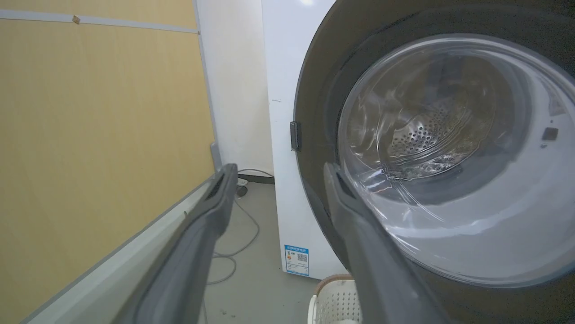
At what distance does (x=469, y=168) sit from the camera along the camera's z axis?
0.421m

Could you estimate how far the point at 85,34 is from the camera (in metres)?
0.579

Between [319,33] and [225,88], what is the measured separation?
80.6 centimetres

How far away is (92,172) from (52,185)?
0.104m

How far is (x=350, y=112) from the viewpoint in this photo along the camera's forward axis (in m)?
0.423

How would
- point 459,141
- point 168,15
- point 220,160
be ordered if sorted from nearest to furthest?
point 459,141
point 168,15
point 220,160

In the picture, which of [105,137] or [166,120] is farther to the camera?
[166,120]

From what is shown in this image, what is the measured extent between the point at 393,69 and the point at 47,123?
2.703ft

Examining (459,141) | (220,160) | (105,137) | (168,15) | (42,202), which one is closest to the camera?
(459,141)

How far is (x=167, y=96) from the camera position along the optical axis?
876 millimetres

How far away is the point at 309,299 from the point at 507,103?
0.639 m

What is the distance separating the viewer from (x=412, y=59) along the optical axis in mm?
361

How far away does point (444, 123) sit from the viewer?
16.19 inches

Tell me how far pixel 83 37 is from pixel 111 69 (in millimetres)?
107

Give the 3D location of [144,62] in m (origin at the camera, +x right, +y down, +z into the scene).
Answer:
(-0.502, -0.333, 0.764)

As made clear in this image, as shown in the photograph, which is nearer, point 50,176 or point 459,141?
point 459,141

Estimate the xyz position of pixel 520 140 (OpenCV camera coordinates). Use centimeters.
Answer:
(41.3, -2.7, 36.4)

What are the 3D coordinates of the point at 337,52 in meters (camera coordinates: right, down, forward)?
(0.083, -0.167, 0.352)

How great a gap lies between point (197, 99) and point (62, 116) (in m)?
0.526

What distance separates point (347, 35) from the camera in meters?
0.337

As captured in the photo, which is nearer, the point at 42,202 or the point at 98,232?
the point at 42,202

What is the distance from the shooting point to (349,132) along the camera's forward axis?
0.448 m

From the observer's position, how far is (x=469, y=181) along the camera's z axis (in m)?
0.422
